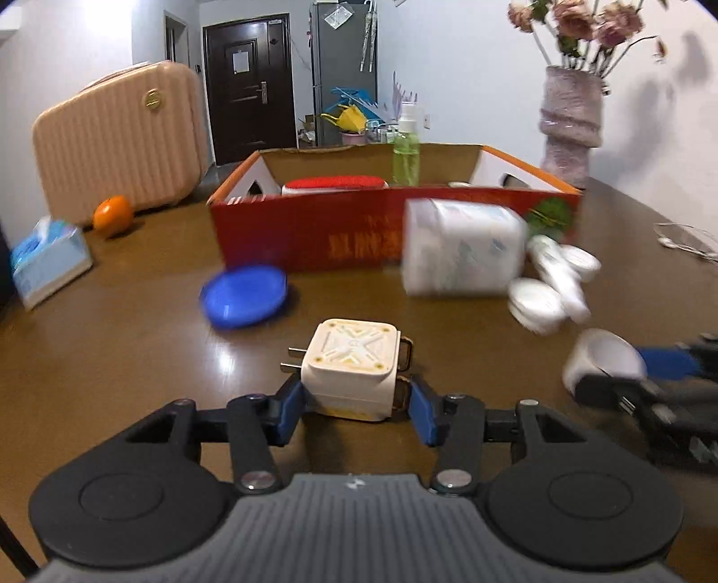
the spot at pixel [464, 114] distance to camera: 1282 mm
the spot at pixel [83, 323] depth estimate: 224 mm
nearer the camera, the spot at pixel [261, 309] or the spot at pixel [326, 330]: the spot at pixel [326, 330]
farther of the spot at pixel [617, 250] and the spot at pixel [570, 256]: the spot at pixel [617, 250]
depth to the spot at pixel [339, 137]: 2714 mm
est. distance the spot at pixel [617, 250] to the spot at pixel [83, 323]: 573 mm
